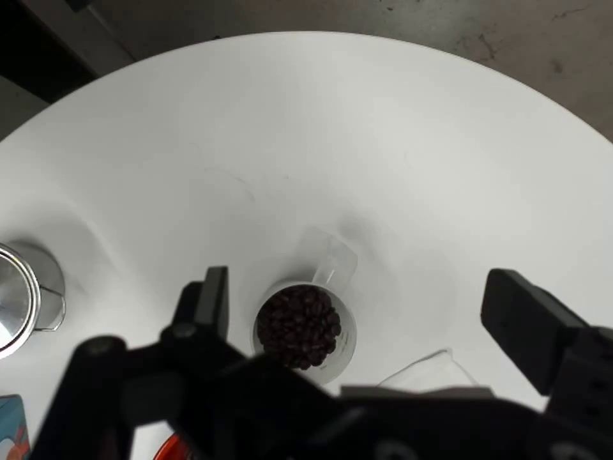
- Compute the norm of the vector from the surface at <125, 163> to the jug located at <345, 342>.
- 0.266 m.
- Compute the norm of the vector from the surface at <412, 381> to the surface at <385, 364>.
- 0.031 m.
- Compute the norm of the vector from the surface at <68, 147> to the surface at <461, 106>.
- 0.382 m.
